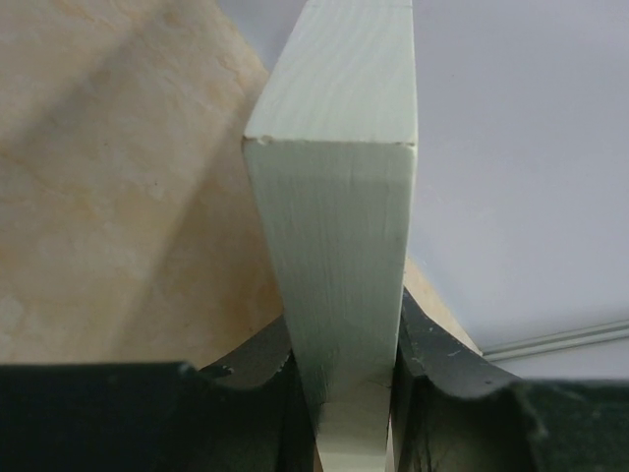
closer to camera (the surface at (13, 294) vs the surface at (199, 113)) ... the surface at (13, 294)
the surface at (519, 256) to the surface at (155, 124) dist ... 0.621 metres
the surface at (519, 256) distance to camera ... 0.714 metres
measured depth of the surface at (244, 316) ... 0.359 metres
